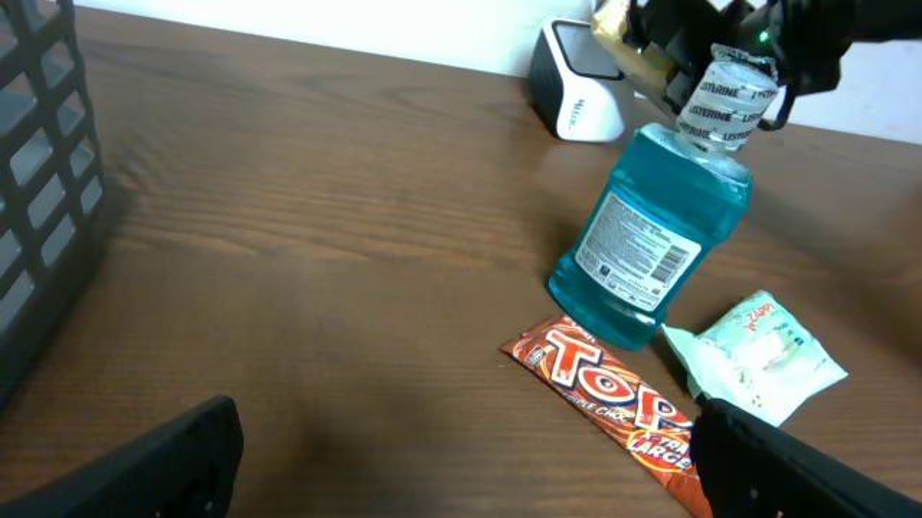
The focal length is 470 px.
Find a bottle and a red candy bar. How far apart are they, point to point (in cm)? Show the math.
Bottle: pixel (673, 202), depth ≈ 24.1 cm
Red candy bar: pixel (565, 354), depth ≈ 27.1 cm
Offset across the image ≈ 9.8 cm
Depth offset = 27.1 − 24.1 = 3.0 cm
Straight-line distance = √(offset across the image² + depth offset²) = √(9.8² + 3.0²) = 10.2 cm
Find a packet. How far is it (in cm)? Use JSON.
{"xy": [757, 361], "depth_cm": 29.0}
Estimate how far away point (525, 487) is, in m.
0.229
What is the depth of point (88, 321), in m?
0.239
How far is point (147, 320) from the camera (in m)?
0.247
